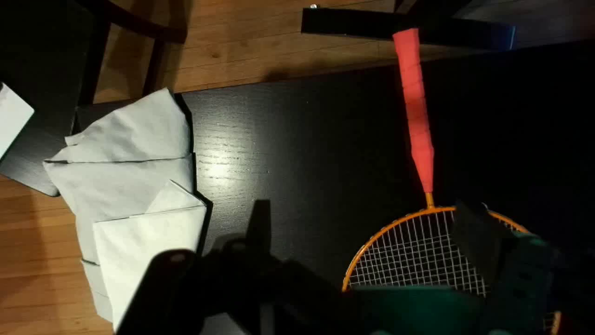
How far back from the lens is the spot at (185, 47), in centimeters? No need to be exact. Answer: 115 centimeters, roughly.
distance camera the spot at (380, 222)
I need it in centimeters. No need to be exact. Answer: Approximately 46 centimeters.
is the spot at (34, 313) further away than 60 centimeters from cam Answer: yes
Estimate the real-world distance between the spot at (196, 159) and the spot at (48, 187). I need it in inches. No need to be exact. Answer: Roughly 23 inches in a straight line.
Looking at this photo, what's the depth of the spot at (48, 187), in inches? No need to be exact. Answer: Somewhere near 32 inches.
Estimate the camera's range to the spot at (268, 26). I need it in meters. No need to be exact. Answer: It's 1.11 meters away.
